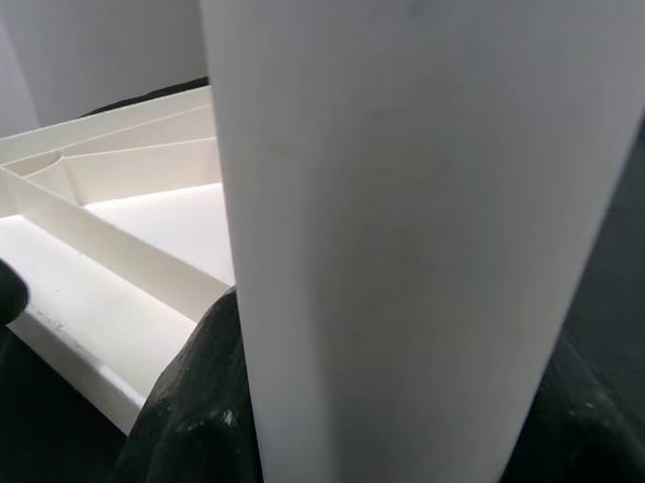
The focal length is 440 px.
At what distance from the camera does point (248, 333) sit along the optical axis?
0.058 m

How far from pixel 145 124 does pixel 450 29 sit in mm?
312

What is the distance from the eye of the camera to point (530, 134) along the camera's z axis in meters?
0.048

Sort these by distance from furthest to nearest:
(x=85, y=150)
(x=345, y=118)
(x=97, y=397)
(x=85, y=150)
(x=97, y=397)
(x=345, y=118)

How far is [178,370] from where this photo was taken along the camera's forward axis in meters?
0.061

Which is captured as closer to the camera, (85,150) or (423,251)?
(423,251)

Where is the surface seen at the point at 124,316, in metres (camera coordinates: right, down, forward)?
(-0.076, 0.029, 0.167)

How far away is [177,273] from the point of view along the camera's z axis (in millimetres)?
164

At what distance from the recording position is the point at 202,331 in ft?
0.218

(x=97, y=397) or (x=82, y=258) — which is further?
(x=82, y=258)

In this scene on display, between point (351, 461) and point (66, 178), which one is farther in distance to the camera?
point (66, 178)

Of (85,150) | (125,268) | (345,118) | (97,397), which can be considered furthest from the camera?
(85,150)

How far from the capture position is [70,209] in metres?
0.212

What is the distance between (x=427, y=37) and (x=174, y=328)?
0.144 meters

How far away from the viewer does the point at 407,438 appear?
54 mm

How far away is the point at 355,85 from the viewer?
4.7 cm

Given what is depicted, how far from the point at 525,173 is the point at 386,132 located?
17 millimetres

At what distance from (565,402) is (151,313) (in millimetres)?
150

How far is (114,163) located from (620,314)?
27.2 cm

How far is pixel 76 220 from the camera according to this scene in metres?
0.211

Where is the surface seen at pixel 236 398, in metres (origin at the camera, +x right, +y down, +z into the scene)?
(-0.011, 0.020, 0.056)

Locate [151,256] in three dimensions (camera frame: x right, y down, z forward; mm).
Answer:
(-67, 6, 169)

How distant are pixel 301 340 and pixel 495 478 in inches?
1.31
